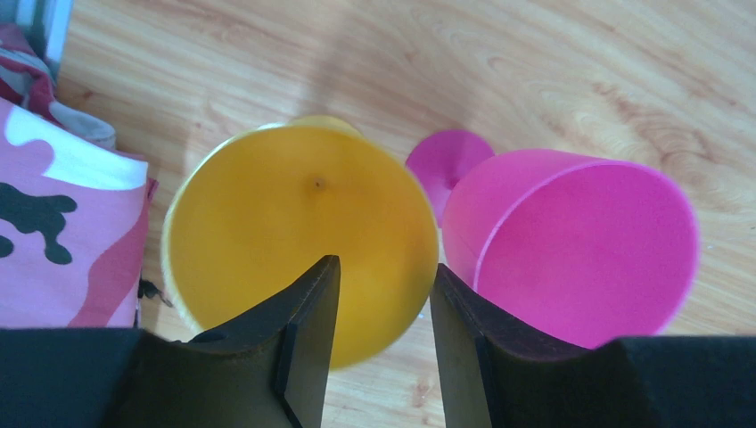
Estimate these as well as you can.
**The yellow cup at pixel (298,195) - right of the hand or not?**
No.

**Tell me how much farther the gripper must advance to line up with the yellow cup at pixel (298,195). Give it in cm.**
Around 3.1 cm forward.

